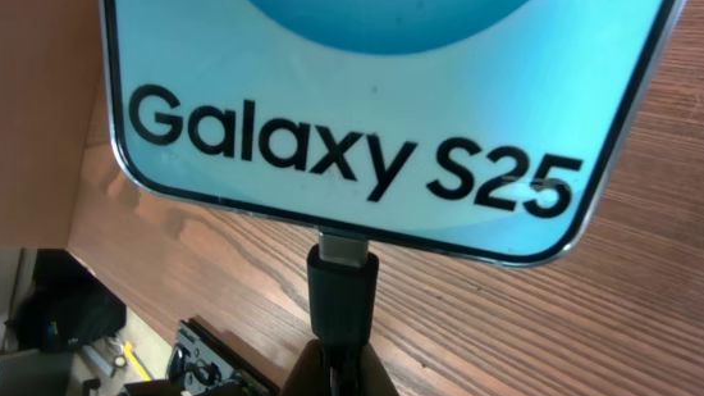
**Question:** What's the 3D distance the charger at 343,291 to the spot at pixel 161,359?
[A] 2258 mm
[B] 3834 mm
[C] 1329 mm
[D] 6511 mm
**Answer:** A

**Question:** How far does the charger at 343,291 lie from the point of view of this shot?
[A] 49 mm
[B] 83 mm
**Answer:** B

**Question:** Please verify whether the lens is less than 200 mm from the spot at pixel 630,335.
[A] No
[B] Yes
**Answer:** A

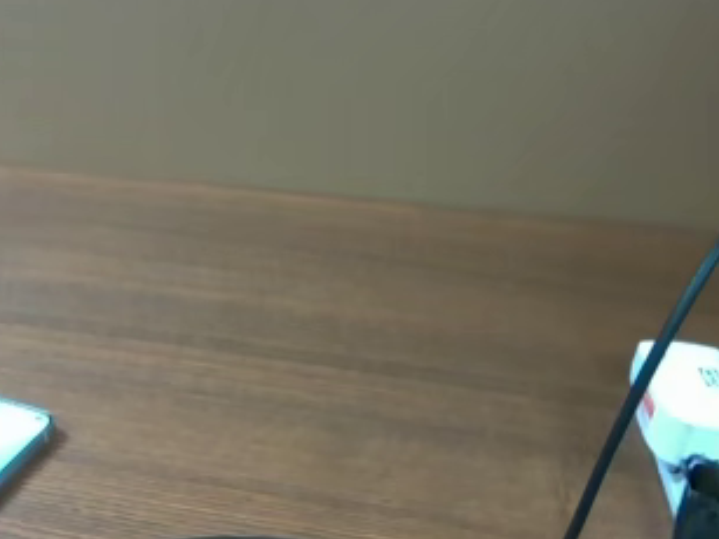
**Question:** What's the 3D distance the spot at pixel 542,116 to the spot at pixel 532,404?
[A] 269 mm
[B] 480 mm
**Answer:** A

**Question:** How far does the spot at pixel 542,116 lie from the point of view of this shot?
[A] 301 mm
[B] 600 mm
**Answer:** B

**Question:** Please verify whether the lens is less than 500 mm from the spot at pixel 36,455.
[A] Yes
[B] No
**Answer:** A

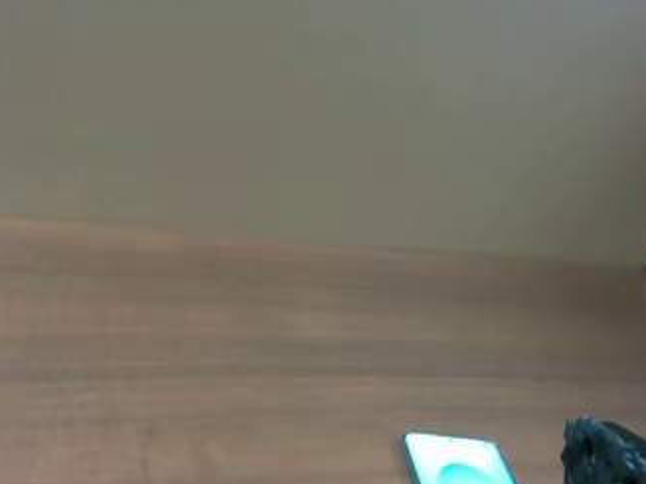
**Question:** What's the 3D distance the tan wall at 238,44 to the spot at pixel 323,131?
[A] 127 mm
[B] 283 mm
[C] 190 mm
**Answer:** A

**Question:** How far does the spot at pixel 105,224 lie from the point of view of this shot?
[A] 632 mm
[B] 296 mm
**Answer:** A

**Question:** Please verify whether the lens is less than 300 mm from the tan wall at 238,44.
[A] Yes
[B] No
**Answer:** B

